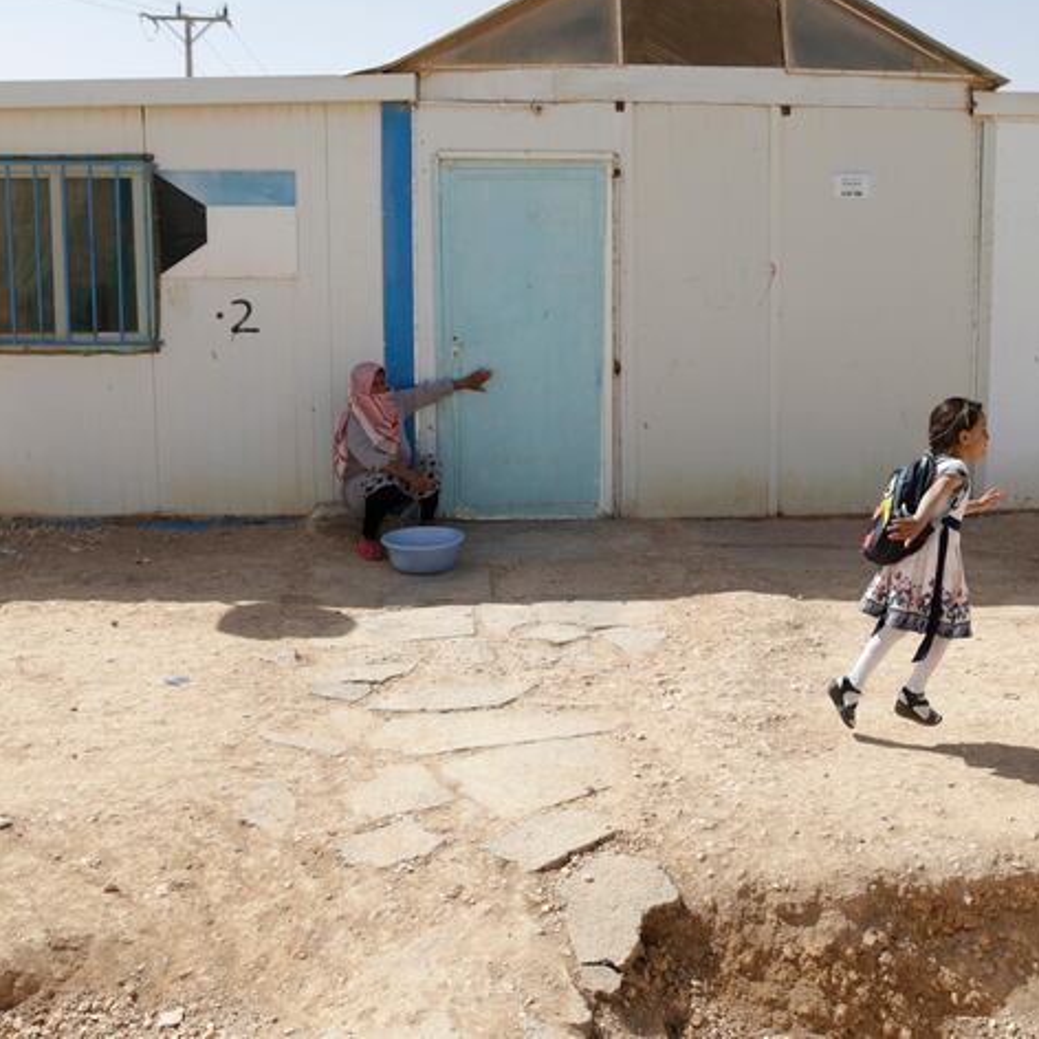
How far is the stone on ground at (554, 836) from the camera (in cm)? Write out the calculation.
Opposite edges: (505, 861), (600, 814)
Actual size ≈ 30.8 cm
Size in the image = sqrt((600 - 505)^2 + (861 - 814)^2) = 106 px
Focal length ≈ 1350 px
Depth = focal length * actual size / size in the image = 1350 * 30.8 / 106 = 392.3 cm
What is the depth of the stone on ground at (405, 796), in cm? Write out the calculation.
Opposite edges: (348, 810), (446, 787)
Actual size ≈ 31.7 cm
Size in the image = sqrt((446 - 348)^2 + (810 - 787)^2) = 101 px
Depth = focal length * actual size / size in the image = 1350 * 31.7 / 101 = 423.7 cm
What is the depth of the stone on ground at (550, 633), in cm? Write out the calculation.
Opposite edges: (518, 633), (591, 633)
Actual size ≈ 32.5 cm
Size in the image = 591 - 518 = 73 px
Depth = focal length * actual size / size in the image = 1350 * 32.5 / 73 = 601.0 cm
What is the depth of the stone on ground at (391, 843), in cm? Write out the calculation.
Opposite edges: (345, 861), (433, 831)
Actual size ≈ 26.8 cm
Size in the image = sqrt((433 - 345)^2 + (861 - 831)^2) = 93 px
Depth = focal length * actual size / size in the image = 1350 * 26.8 / 93 = 389.0 cm
